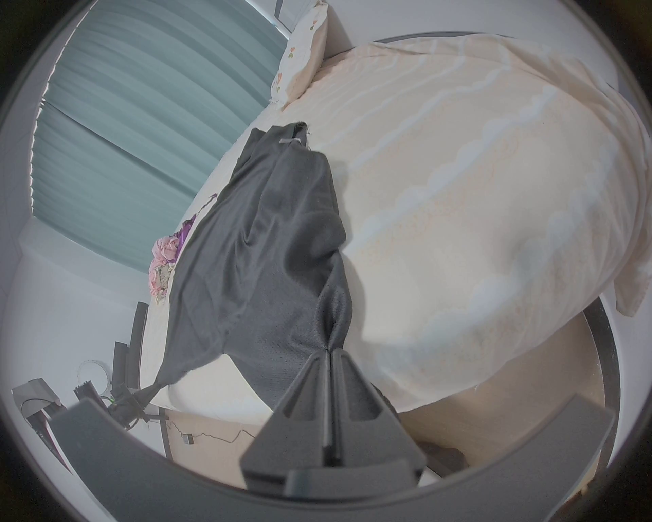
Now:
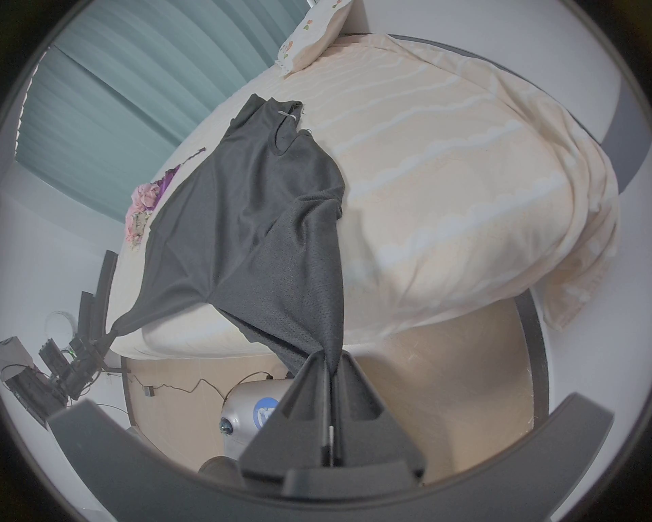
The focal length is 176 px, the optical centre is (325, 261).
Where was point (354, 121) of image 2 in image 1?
[373, 123]
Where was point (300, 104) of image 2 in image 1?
[303, 125]
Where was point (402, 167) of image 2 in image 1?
[462, 158]
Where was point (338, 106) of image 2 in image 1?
[347, 114]
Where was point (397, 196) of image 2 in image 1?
[475, 200]
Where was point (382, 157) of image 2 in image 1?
[429, 152]
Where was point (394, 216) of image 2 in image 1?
[482, 230]
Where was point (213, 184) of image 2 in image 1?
[224, 229]
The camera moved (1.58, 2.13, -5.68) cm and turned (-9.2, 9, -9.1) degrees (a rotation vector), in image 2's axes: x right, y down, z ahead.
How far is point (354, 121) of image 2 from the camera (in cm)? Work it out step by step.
Same point in image 1: (373, 123)
Lens distortion: too large to triangulate
Depth by eye ≈ 20.3 cm
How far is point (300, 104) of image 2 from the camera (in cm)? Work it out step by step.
Same point in image 1: (303, 125)
Lens distortion: too large to triangulate
Depth by eye ≈ 26.9 cm
